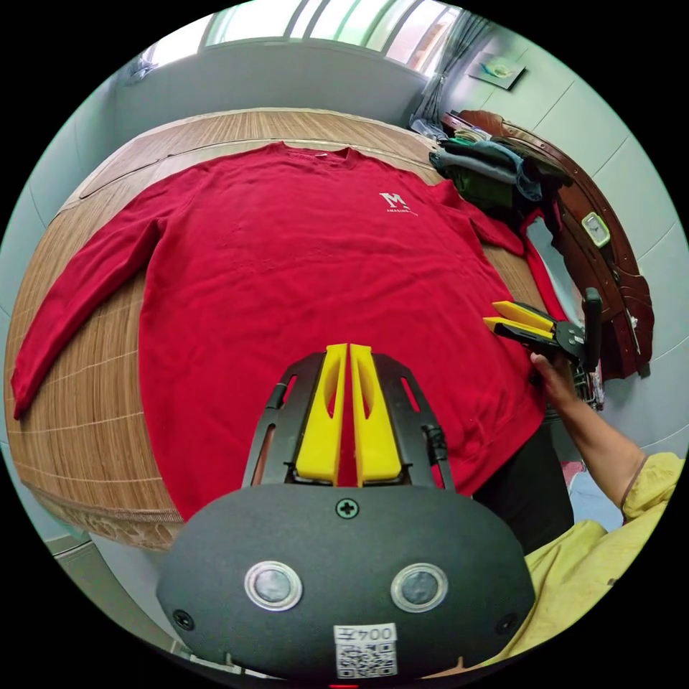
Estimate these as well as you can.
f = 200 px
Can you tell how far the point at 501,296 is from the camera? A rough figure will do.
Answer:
0.35 metres.
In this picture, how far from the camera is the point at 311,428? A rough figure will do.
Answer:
0.07 metres.
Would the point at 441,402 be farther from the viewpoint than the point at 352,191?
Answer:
Nope.
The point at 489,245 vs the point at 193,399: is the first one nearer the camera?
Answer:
Nope.
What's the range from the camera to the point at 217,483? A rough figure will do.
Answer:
0.13 metres.
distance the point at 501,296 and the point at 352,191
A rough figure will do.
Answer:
0.38 metres.
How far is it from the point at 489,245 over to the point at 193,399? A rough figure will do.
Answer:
0.72 metres.
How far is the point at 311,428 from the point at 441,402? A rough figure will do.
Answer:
0.20 metres.
